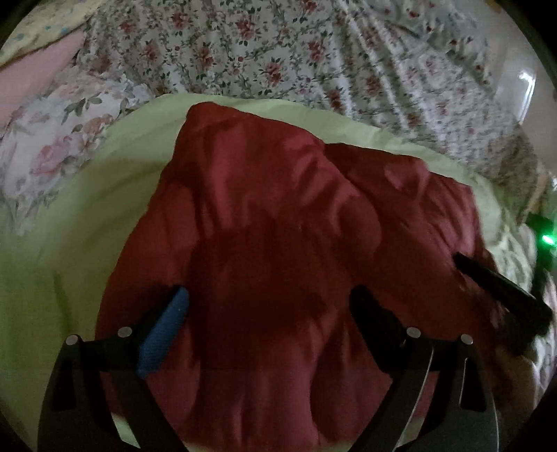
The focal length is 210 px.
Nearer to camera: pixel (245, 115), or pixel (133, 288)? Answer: Pixel (133, 288)
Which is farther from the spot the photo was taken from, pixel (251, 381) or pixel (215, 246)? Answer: Pixel (215, 246)
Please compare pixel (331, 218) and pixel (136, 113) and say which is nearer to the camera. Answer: Pixel (331, 218)
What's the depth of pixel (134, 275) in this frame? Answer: 112 millimeters
